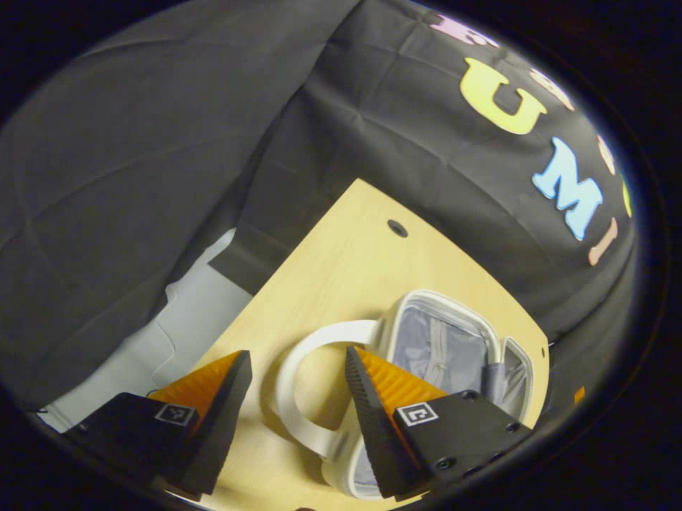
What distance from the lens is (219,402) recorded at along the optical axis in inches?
2.66

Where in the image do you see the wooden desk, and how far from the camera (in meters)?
(341, 277), 0.337 meters

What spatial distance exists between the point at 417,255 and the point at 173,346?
3.246ft

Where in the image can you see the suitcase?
[447, 341]

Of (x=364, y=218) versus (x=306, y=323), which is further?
(x=364, y=218)

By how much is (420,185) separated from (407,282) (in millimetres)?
588

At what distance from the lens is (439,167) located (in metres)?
0.765

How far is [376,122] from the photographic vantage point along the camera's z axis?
74.2 centimetres

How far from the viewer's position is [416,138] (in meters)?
0.730

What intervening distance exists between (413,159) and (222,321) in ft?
3.706

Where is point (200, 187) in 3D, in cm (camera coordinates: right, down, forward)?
(-45.9, -27.2, 62.8)

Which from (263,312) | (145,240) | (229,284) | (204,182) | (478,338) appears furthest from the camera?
(229,284)

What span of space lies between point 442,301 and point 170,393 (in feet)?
0.986

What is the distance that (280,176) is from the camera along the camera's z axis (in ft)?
3.278

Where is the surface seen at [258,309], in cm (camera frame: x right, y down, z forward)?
(-8.8, 6.7, 22.9)

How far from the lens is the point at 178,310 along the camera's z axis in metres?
0.806

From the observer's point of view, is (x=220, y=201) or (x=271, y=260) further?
(x=271, y=260)

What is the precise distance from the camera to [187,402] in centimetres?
6.0

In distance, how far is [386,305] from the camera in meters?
0.341
